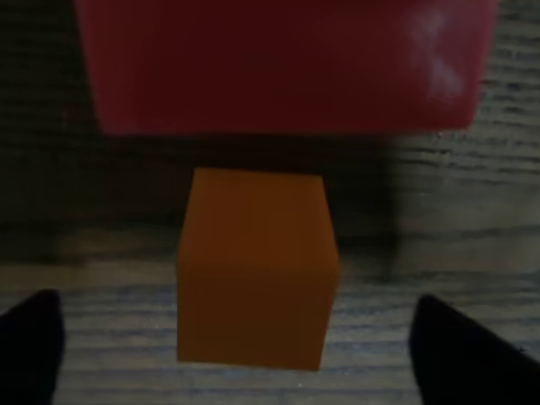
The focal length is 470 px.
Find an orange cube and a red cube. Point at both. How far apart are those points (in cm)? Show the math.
Orange cube: pixel (259, 267), depth: about 7.1 cm
Red cube: pixel (285, 10), depth: about 5.7 cm
Gap in the image plane: about 3.5 cm
Depth gap = 7.1 - 5.7 = 1.4 cm
Distance = sqrt(gap in the image plane^2 + depth gap^2) = sqrt(3.5^2 + 1.4^2) = 3.8 cm
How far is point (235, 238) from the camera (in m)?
0.08
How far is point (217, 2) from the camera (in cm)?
5.7
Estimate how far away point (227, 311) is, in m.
0.08
